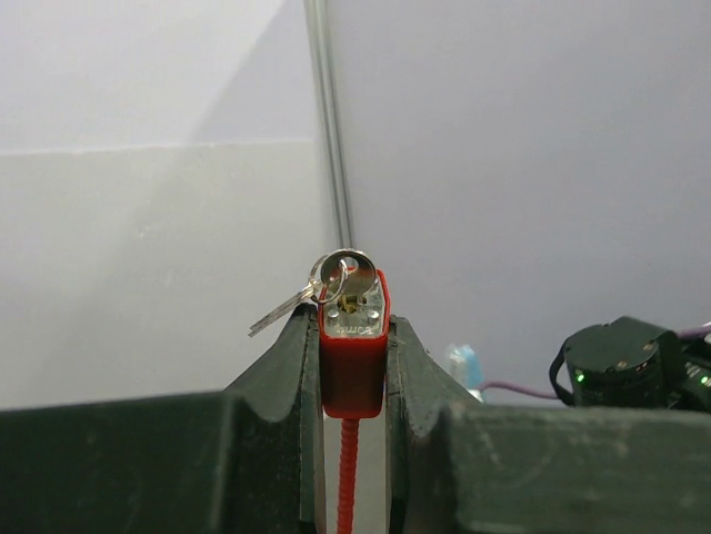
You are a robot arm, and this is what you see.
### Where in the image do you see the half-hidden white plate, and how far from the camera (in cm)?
No half-hidden white plate in view, so I can't say.

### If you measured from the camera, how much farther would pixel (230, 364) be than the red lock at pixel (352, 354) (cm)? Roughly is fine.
Around 73cm, I think.

